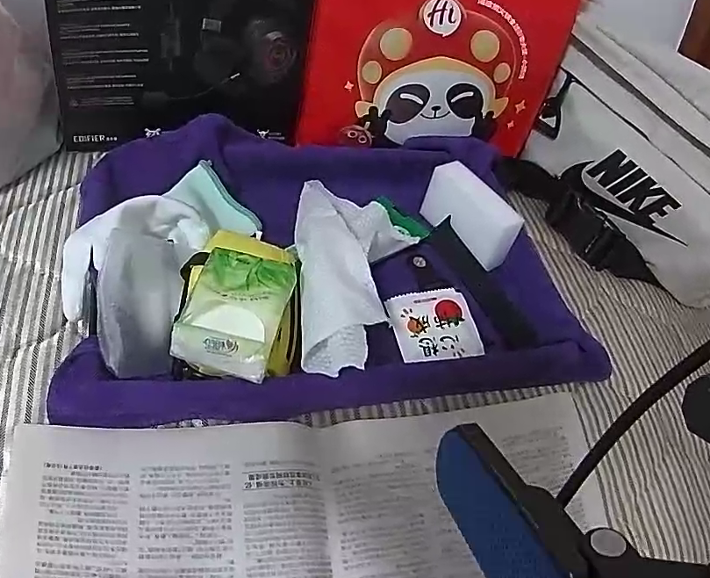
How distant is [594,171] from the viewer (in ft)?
1.573

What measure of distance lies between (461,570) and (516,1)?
0.419 m

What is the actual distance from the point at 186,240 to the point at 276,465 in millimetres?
158

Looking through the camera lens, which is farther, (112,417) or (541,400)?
(541,400)

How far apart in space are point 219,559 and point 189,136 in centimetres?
30.7

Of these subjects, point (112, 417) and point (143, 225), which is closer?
point (112, 417)

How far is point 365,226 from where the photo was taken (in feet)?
1.279

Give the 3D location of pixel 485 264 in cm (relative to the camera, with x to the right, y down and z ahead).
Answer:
(10.6, -1.8, 42.6)

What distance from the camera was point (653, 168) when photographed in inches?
17.42

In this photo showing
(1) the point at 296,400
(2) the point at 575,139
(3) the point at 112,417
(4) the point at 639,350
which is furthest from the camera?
(2) the point at 575,139

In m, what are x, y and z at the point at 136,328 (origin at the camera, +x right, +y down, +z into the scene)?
(-0.128, 0.024, 0.299)

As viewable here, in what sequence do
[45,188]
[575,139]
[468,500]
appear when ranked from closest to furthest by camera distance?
[468,500]
[45,188]
[575,139]

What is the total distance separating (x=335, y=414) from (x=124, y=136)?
0.973 feet

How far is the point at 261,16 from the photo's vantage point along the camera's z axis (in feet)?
1.225

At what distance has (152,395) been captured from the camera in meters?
0.280

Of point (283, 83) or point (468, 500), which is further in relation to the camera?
point (283, 83)

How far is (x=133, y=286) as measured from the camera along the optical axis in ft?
1.010

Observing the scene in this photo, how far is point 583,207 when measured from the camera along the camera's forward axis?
0.482 m

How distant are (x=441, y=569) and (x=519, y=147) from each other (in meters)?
0.398

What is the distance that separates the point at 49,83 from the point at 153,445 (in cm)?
31.6

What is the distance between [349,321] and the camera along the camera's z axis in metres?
0.309

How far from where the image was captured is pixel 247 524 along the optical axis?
10.82 inches

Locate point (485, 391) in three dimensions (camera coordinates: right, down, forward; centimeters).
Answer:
(9.5, 7.1, 37.2)
